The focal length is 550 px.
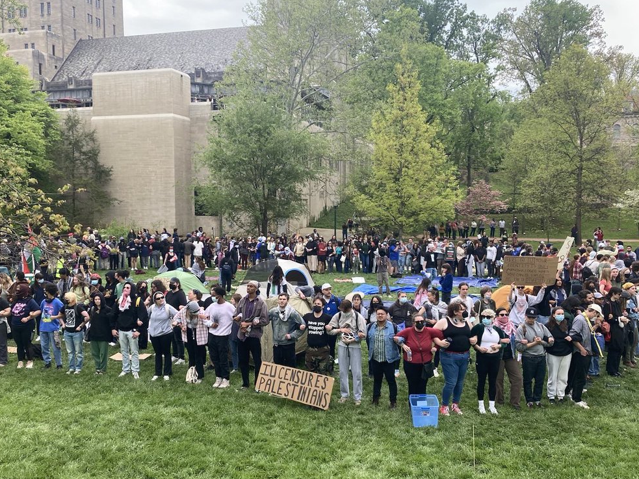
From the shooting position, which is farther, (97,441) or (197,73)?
(197,73)

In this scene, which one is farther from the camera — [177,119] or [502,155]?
[502,155]

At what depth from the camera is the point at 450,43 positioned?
53.0 meters

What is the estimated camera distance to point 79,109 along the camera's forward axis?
41.1 m

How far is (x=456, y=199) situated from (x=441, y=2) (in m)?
29.2

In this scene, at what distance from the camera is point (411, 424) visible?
28.2 feet

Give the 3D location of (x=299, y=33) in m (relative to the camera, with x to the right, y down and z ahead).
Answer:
(-1.17, -12.28, 33.10)

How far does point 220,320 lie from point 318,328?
72.3 inches

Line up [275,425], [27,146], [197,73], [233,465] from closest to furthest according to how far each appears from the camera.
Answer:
[233,465] → [275,425] → [27,146] → [197,73]

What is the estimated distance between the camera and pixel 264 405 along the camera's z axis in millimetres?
9376

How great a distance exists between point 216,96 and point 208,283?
930 inches

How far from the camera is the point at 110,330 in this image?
1084 cm

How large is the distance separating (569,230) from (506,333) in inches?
1403

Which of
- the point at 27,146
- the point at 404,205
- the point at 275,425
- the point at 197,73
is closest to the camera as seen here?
the point at 275,425

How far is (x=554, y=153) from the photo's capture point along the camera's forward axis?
1290 inches

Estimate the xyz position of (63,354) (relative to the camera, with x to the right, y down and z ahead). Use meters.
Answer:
(-5.94, 2.67, 12.70)

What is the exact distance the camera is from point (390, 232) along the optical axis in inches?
1277

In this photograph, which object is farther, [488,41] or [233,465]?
[488,41]

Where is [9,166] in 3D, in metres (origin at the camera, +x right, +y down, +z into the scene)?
(-3.13, -0.74, 5.56)

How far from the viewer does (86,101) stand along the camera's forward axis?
162 ft

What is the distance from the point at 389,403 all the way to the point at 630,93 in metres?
33.8

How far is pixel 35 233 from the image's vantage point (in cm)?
608

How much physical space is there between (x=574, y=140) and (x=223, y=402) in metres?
29.9
